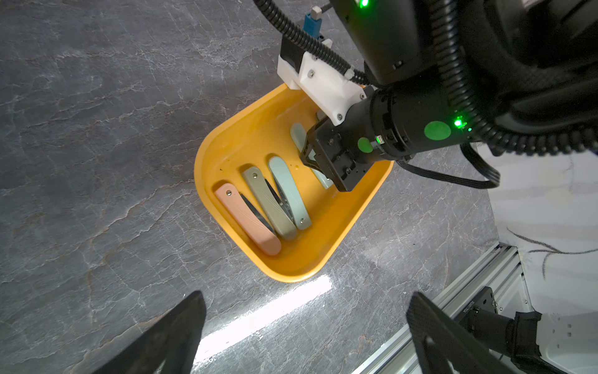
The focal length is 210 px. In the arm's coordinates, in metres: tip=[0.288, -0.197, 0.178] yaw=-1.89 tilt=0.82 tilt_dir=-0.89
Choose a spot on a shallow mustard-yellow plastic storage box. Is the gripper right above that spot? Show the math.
Shallow mustard-yellow plastic storage box: pixel (252, 136)
Going straight down, the gripper lands at: (228, 259)
Gap right in the picture ~ 0.019 m
Gap up in the picture ~ 0.139 m
Picture right, in the arm's axes = (cos(yaw), sin(yaw)) = (cos(-1.89), sin(-1.89)) = (-0.314, -0.949)
Picture up, in the arm's axes = (-sin(yaw), cos(yaw)) = (0.949, -0.314)
Move = gap right * picture right + gap up * picture up = 0.019 * (-0.314, -0.949) + 0.139 * (0.949, -0.314) = (0.126, -0.062) m
Target = tip + move = (0.288, -0.197) + (0.126, -0.062) = (0.414, -0.259) m
Length of the move = sqrt(0.126**2 + (-0.062)**2) = 0.140 m
Lined up (within 0.02 m)? 0.140 >= 0.02, so no
